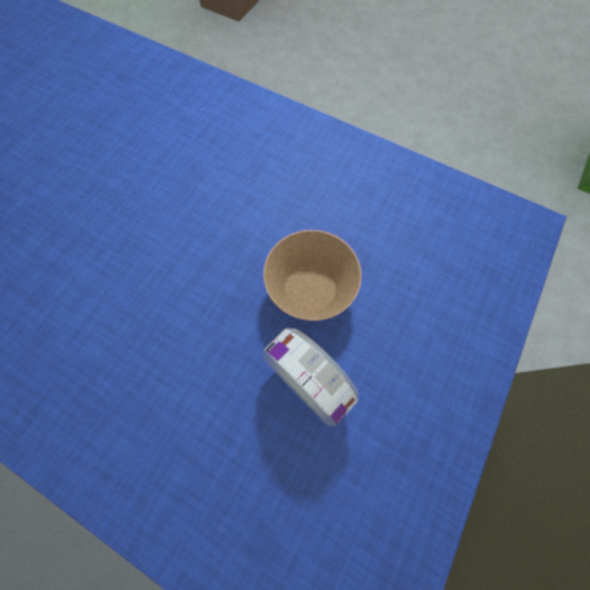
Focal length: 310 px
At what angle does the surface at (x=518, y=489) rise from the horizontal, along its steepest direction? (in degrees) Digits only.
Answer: 90
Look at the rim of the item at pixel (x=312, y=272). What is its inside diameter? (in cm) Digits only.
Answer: 9
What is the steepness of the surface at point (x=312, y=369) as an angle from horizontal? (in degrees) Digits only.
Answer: 1
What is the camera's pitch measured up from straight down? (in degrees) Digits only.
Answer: 19
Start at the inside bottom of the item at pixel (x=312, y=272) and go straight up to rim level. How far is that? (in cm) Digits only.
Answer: 4
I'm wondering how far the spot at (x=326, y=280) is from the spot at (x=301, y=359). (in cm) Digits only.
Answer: 12
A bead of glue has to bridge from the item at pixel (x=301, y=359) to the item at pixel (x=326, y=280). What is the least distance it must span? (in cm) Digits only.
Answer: 1
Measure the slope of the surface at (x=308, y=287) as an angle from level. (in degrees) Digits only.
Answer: 0
